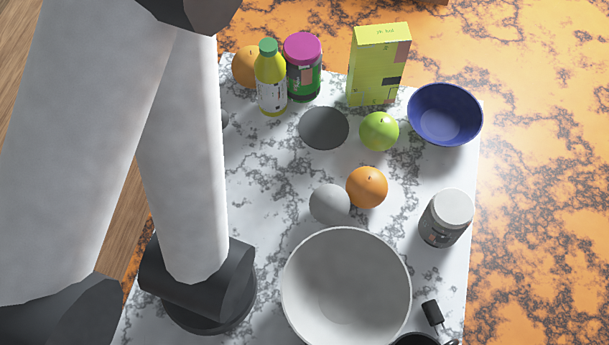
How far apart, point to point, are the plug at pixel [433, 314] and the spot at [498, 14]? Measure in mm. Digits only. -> 1766
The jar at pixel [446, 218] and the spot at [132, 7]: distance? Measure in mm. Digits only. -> 559
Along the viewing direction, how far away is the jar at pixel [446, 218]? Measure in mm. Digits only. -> 743
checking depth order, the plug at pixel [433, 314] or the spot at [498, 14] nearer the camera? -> plug at pixel [433, 314]
